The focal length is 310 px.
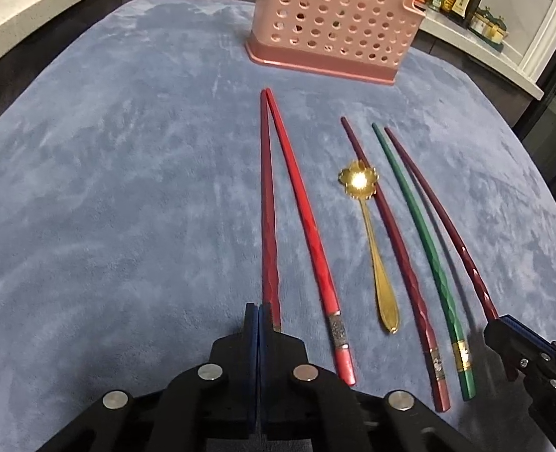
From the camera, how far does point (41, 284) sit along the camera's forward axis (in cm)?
12.5

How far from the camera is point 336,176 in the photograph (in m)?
0.217

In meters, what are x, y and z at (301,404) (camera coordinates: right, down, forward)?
(0.007, 0.047, 0.070)

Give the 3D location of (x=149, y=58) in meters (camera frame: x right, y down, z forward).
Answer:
(-0.130, -0.174, 0.262)

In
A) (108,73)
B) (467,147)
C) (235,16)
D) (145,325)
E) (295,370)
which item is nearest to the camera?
(295,370)

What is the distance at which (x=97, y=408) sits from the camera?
5.8 cm

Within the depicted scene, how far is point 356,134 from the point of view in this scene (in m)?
0.253

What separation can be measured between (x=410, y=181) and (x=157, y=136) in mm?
201

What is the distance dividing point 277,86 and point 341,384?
0.263 meters

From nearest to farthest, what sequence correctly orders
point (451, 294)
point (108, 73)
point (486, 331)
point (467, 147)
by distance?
point (486, 331) → point (451, 294) → point (108, 73) → point (467, 147)

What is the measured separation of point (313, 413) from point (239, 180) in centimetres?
15.2

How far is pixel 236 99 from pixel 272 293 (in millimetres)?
170

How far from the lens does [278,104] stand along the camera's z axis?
0.826 ft

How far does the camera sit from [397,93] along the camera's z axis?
331 millimetres

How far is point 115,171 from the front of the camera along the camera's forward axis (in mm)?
176

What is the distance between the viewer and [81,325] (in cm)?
12.2

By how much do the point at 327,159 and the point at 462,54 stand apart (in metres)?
0.805

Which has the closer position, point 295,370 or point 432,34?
point 295,370

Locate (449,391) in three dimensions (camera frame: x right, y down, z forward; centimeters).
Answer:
(10.5, 9.8, 14.4)

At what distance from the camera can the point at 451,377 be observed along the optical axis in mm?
149

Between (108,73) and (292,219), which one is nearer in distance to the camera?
(292,219)

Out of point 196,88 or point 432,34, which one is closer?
point 196,88

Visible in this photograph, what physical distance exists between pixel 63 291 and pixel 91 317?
0.023 m
